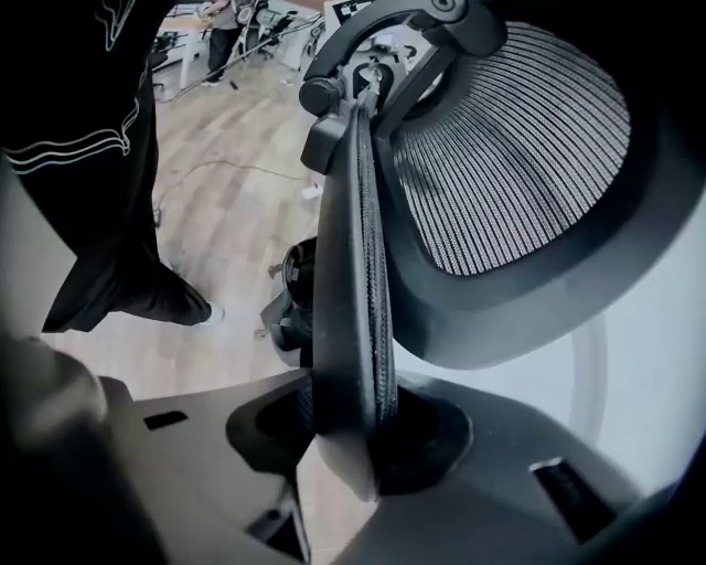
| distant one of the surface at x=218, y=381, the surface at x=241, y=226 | the surface at x=241, y=226 |
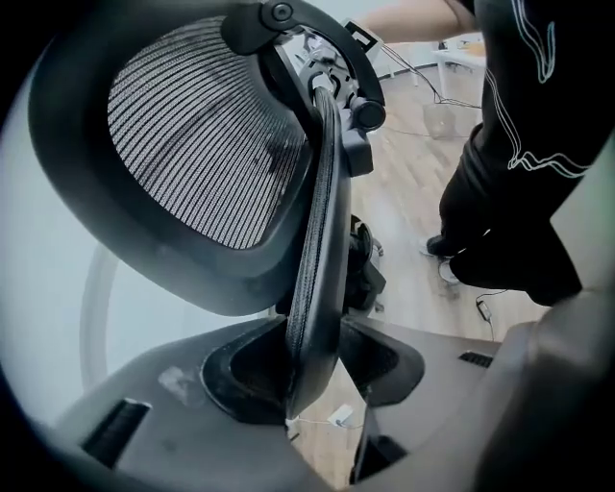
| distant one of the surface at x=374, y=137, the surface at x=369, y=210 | the surface at x=374, y=137 |
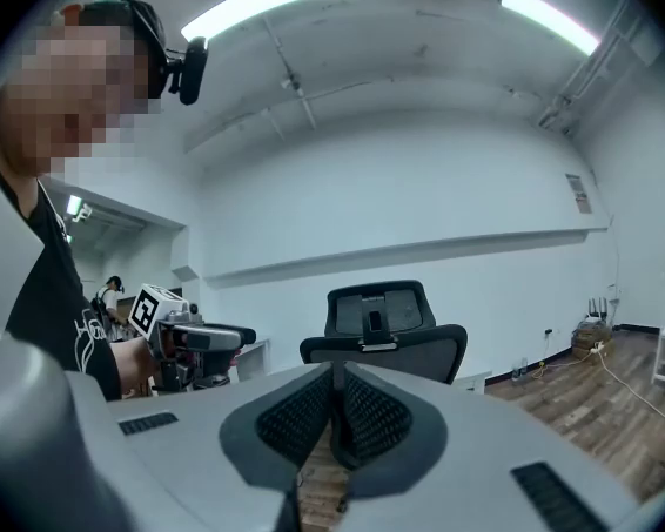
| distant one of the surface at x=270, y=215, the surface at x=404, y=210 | the surface at x=270, y=215 |
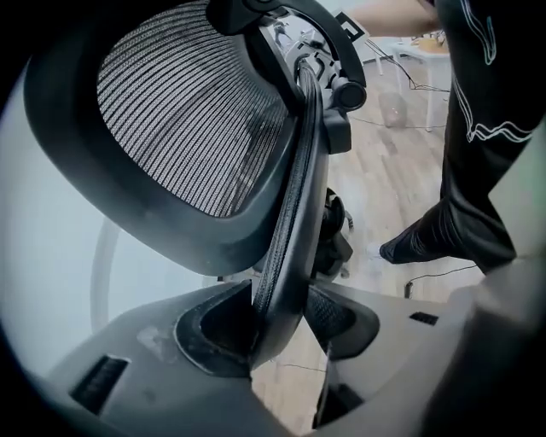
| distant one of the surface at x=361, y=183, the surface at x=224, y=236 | the surface at x=361, y=183 |
